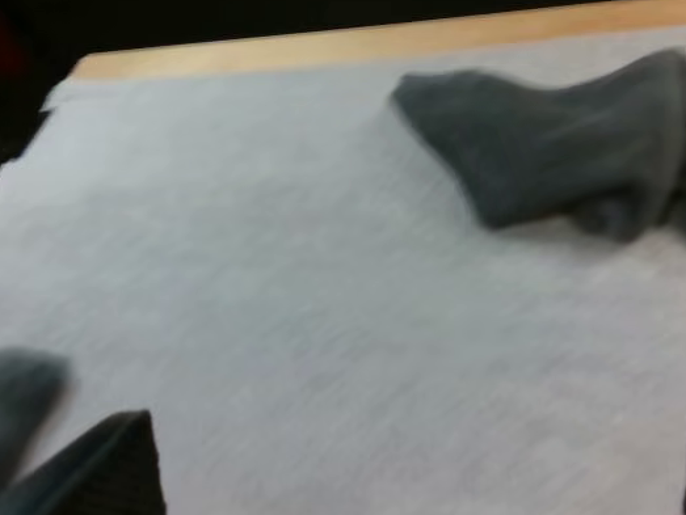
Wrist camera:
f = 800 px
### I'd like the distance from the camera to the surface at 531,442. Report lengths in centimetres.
Approximately 42.8cm

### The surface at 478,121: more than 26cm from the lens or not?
Yes

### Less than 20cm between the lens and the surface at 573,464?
No

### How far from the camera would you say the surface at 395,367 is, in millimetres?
Approximately 493mm

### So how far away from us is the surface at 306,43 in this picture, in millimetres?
Approximately 737mm

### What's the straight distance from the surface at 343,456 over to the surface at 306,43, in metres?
Approximately 0.411m

